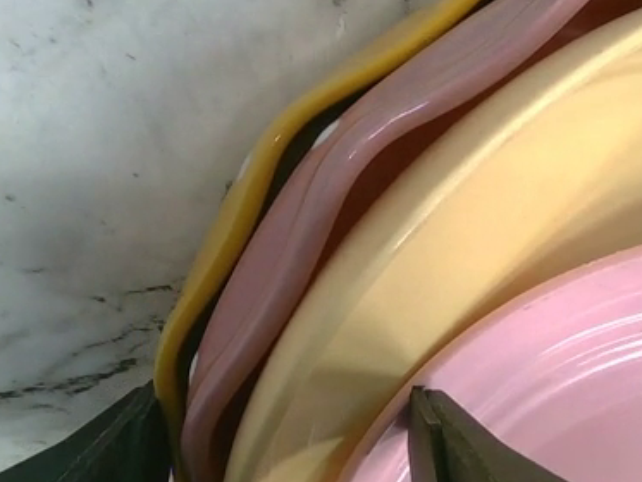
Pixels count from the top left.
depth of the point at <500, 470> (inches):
3.6
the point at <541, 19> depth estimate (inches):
4.0
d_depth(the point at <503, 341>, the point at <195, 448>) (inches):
0.9
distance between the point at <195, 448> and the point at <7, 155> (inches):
2.5
